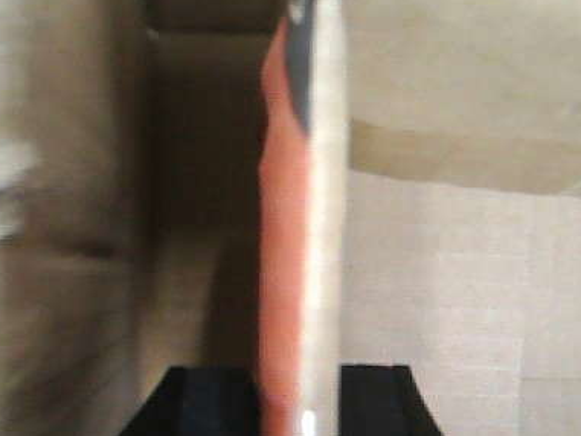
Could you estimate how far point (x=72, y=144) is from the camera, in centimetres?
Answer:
12 centimetres
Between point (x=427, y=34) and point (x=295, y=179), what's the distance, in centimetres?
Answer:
4 centimetres
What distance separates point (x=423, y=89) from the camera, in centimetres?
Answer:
14 centimetres
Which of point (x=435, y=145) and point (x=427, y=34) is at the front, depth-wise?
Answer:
Point (x=427, y=34)
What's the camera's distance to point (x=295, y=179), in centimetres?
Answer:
9 centimetres
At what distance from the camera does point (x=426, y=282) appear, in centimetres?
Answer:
27 centimetres
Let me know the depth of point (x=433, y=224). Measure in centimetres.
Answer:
27 centimetres
